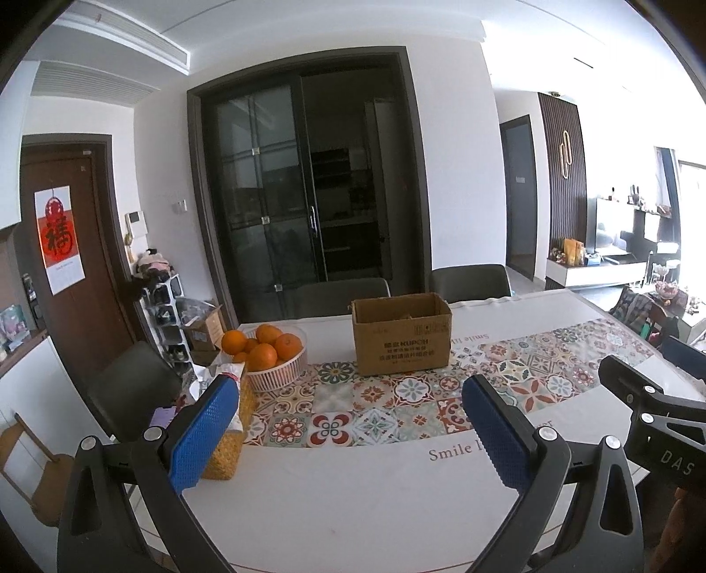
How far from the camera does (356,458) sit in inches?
17.20

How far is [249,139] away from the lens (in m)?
1.541

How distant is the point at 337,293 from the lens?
39.89 inches

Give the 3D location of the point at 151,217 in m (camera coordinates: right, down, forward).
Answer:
(-1.548, -0.643, 1.631)

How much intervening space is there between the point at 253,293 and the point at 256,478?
5.654 ft

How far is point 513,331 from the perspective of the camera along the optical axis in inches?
29.19

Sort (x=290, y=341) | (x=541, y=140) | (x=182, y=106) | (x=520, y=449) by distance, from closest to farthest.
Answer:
1. (x=520, y=449)
2. (x=290, y=341)
3. (x=182, y=106)
4. (x=541, y=140)

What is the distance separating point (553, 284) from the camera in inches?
94.74

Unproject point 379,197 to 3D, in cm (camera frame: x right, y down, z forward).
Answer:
(20.9, -72.7, 183.0)

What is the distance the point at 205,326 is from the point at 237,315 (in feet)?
1.106

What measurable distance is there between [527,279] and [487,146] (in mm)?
2192

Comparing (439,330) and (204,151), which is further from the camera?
(204,151)

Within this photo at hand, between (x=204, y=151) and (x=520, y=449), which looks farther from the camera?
(x=204, y=151)

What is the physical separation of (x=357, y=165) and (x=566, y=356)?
1.851 meters

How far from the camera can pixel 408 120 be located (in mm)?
1461

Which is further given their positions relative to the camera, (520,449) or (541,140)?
(541,140)

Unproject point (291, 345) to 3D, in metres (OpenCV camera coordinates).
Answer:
(-0.142, 0.111, 0.648)

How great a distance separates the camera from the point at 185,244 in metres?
1.719

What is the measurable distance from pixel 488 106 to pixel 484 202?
71.9 centimetres

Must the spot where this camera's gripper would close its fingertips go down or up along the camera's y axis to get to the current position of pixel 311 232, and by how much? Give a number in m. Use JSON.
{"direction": "up", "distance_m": 0.494}

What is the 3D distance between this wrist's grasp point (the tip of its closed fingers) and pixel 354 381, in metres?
0.548

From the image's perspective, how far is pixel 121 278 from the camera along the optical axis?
146.1 centimetres

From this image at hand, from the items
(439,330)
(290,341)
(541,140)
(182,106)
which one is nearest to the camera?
(439,330)

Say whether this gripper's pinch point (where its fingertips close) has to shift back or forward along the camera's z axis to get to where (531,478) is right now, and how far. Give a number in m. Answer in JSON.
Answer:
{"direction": "back", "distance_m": 0.079}

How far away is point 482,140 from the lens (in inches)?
55.93

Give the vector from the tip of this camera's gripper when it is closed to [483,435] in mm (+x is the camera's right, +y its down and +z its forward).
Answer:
(52, 17, -45)

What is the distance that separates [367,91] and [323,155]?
2.040 feet
